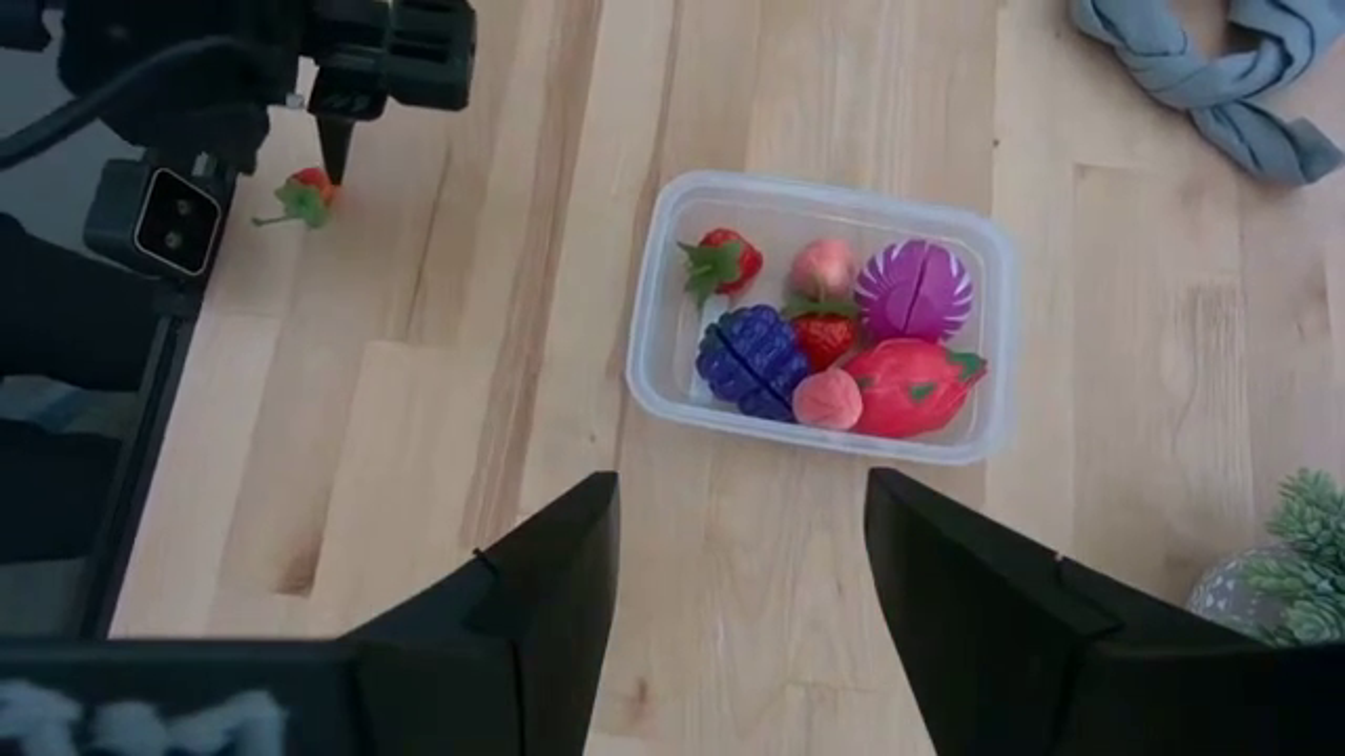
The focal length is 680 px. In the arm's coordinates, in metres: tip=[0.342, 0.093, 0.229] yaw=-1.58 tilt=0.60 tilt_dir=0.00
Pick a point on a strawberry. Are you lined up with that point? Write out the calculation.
Strawberry: at (726, 261)
Spot straight below the gripper: (702, 531)
Error right in the picture ≈ 0.012 m
Error up in the picture ≈ 0.129 m
Picture right, in the arm's axes = (cos(yaw), sin(yaw)) = (cos(-1.58), sin(-1.58)) = (-0.009, -1.000)
Picture up, in the arm's axes = (-sin(yaw), cos(yaw)) = (1.000, -0.009)
Move = error right * picture right + error up * picture up = 0.012 * (-0.009, -1.000) + 0.129 * (1.000, -0.009) = (0.129, -0.013) m
Target = tip + move = (0.342, 0.093) + (0.129, -0.013) = (0.471, 0.080) m
Length of the move = sqrt(0.129^2 + (-0.013)^2) = 0.130 m
Lined up (within 0.02 m)? 0.130 >= 0.02, so no
